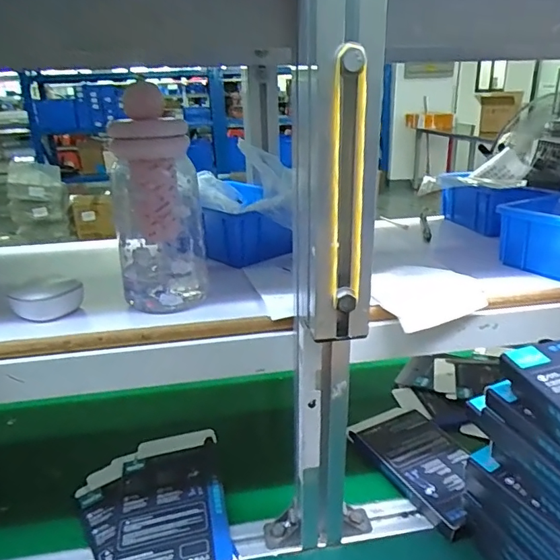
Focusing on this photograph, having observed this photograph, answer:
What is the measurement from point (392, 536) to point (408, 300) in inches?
9.52

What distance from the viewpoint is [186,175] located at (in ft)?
1.488

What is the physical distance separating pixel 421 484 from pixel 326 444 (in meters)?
0.163

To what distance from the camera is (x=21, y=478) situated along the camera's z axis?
0.618m

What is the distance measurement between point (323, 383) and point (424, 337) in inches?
4.50

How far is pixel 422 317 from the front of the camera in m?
0.445

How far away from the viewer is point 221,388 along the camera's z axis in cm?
71.8

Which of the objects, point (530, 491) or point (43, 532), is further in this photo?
point (43, 532)

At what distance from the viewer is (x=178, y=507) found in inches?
20.08

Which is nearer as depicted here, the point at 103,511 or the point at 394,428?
the point at 103,511

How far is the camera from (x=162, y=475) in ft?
1.817

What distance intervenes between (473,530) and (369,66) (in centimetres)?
44.0

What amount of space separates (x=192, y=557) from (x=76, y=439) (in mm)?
272

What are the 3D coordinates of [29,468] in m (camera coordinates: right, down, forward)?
(-0.317, 0.239, 0.623)

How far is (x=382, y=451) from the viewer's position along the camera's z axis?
57.9 cm

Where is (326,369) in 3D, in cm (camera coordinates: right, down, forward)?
(3.8, 7.4, 40.5)

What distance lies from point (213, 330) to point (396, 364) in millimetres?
426

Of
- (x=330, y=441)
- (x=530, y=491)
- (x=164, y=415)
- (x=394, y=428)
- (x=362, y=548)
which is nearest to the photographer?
(x=530, y=491)

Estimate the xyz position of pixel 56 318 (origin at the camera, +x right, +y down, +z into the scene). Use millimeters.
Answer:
(-200, 34, 440)

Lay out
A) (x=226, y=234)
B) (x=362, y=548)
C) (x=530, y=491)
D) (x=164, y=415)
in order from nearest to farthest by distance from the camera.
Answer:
1. (x=530, y=491)
2. (x=362, y=548)
3. (x=226, y=234)
4. (x=164, y=415)

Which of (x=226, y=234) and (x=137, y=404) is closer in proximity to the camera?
(x=226, y=234)

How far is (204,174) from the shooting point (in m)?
0.667

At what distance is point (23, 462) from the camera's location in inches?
24.40
